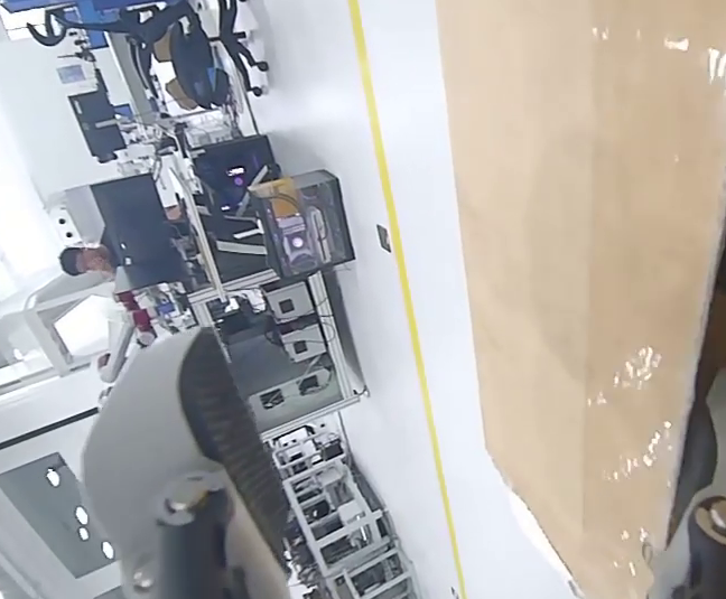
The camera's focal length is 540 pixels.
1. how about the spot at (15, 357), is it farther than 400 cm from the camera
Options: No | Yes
Yes
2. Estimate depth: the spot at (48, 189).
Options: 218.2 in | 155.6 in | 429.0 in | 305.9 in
218.2 in
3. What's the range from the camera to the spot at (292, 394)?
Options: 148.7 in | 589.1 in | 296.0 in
148.7 in
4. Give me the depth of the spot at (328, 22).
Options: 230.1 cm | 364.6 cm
230.1 cm
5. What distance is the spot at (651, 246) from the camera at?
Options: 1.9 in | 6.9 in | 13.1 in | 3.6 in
3.6 in
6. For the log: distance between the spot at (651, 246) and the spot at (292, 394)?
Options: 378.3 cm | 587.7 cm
378.3 cm
